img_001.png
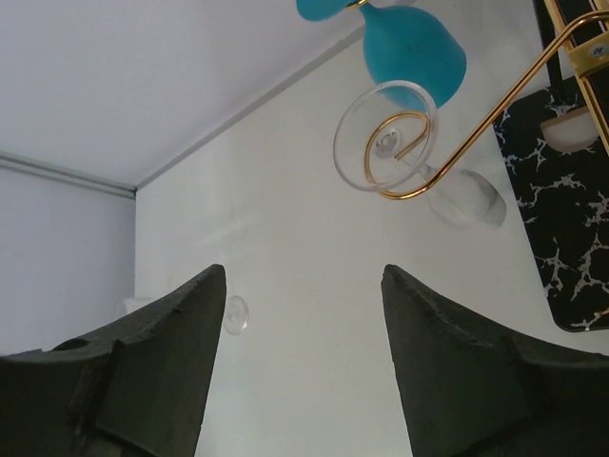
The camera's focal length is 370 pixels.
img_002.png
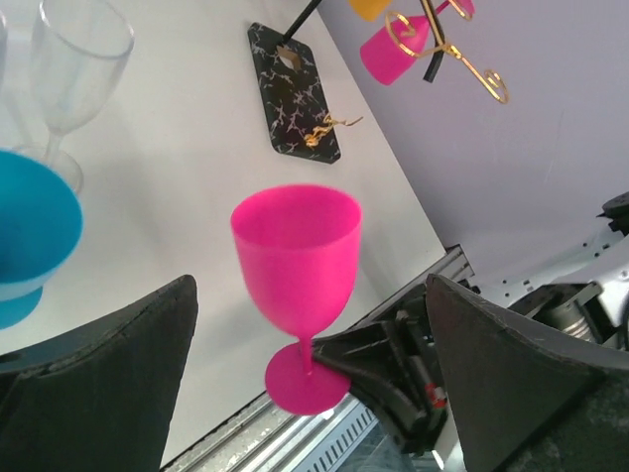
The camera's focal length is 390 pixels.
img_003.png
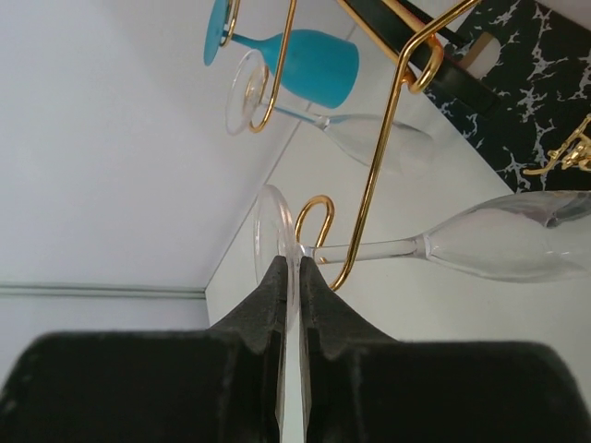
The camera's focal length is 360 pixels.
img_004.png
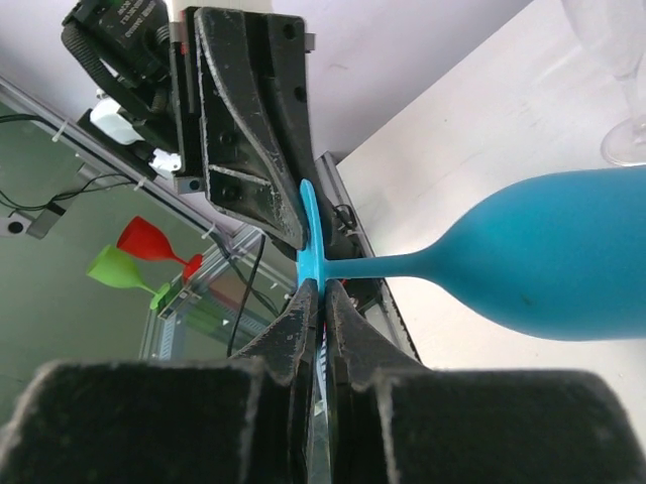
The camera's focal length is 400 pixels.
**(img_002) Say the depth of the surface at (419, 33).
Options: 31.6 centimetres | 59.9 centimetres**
59.9 centimetres

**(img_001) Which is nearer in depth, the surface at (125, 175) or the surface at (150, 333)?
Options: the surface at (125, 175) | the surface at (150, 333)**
the surface at (150, 333)

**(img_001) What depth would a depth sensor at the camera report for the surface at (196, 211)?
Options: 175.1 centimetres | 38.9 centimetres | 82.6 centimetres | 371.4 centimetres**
82.6 centimetres

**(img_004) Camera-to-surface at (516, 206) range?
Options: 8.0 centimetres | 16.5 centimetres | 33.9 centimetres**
16.5 centimetres

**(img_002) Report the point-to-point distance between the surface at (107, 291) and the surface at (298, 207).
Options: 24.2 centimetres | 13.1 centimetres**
24.2 centimetres

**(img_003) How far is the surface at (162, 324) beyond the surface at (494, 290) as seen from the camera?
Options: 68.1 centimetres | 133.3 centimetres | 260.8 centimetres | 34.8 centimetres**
68.1 centimetres

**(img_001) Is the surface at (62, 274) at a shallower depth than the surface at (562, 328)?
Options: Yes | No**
No

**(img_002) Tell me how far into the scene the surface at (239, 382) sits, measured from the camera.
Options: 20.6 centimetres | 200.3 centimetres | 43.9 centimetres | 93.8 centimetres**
43.9 centimetres

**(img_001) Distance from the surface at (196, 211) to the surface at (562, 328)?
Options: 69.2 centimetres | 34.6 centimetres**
69.2 centimetres

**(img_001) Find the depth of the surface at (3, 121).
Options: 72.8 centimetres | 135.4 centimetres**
72.8 centimetres

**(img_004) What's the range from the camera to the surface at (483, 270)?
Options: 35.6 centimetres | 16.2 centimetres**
16.2 centimetres

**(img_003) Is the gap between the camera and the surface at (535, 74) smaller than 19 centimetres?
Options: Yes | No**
No

